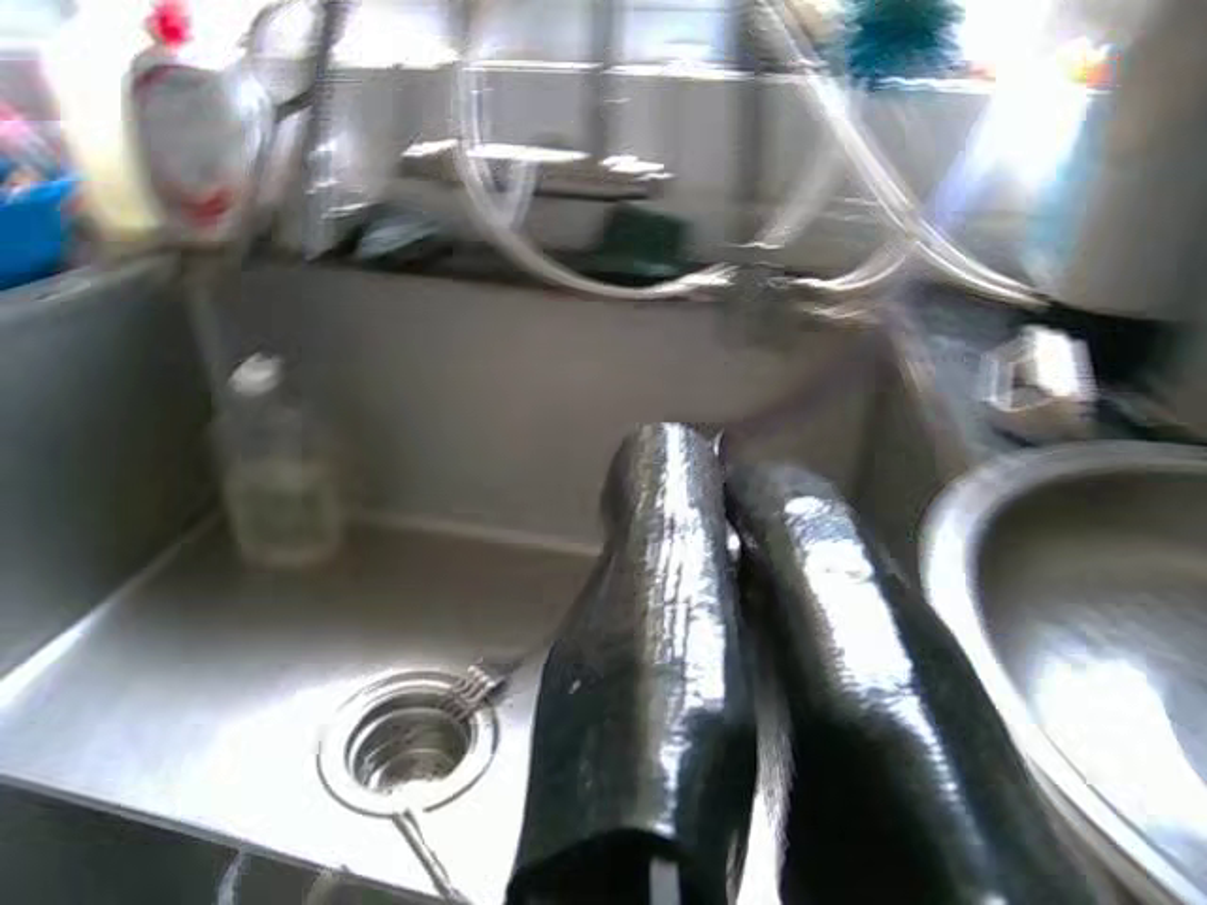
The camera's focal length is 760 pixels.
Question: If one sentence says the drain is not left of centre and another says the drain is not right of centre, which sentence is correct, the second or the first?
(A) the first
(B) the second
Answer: (B)

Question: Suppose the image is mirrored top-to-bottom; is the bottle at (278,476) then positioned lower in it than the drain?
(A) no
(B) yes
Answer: (B)

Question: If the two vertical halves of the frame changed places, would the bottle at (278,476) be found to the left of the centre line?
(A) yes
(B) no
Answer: (B)

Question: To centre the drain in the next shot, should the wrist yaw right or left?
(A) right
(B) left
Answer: (B)

